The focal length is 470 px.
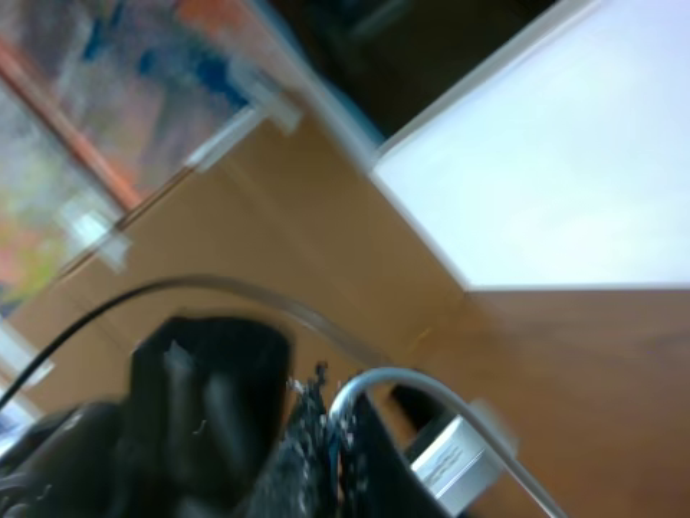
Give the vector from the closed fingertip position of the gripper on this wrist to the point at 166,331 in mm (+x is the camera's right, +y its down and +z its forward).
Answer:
(-80, 0, 123)

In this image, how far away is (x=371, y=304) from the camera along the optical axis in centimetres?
100.2

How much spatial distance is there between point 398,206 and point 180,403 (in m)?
0.854

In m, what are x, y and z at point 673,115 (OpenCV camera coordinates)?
(0.313, -0.137, 0.458)

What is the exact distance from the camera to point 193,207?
90.3 centimetres

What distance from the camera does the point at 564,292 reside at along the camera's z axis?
0.778 metres

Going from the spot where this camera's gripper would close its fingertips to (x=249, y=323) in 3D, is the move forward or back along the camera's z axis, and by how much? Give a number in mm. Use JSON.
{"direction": "forward", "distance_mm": 142}

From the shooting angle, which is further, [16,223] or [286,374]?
[16,223]

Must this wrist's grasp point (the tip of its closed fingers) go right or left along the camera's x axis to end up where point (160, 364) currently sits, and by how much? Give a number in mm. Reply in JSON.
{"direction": "left", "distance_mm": 75}

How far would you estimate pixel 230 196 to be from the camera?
3.028 feet

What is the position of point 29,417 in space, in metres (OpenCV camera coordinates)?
(-0.579, 0.292, 0.819)

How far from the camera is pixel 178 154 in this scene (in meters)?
0.912

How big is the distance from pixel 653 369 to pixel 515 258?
1.080ft

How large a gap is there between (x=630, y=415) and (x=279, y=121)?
769mm

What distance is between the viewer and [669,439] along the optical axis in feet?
1.490

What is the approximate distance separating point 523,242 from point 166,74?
74.1 cm

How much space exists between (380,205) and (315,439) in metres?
0.944

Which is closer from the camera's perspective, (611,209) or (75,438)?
(75,438)

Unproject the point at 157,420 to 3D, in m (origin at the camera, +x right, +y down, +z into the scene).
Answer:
(-0.083, 0.072, 0.202)

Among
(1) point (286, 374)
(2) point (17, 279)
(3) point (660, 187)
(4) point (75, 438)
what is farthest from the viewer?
(2) point (17, 279)

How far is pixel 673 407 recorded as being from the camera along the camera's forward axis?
478mm

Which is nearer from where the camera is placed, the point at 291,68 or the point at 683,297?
the point at 683,297

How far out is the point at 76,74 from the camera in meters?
0.861

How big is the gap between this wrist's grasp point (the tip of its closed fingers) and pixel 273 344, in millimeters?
130

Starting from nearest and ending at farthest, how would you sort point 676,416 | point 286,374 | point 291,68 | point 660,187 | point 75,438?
point 286,374 < point 75,438 < point 676,416 < point 660,187 < point 291,68

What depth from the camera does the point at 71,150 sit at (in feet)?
2.821

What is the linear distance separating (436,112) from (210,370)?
650 millimetres
